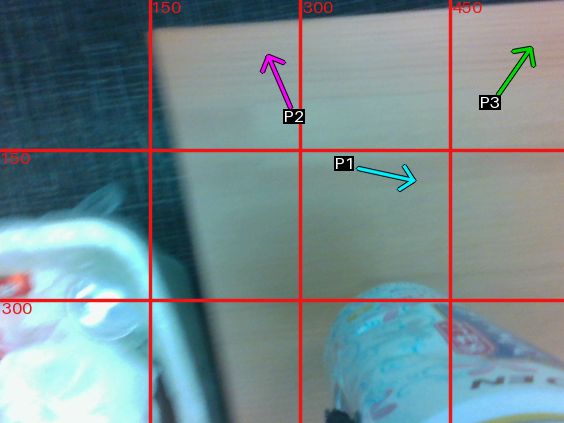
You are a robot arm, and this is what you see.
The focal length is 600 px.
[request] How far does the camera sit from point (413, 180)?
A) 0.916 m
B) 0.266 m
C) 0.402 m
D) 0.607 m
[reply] B)
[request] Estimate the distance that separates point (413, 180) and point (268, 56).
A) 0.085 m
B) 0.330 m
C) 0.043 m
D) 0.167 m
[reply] A)
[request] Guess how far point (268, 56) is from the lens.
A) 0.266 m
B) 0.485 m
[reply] A)
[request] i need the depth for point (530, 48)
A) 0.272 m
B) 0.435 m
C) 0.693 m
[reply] A)
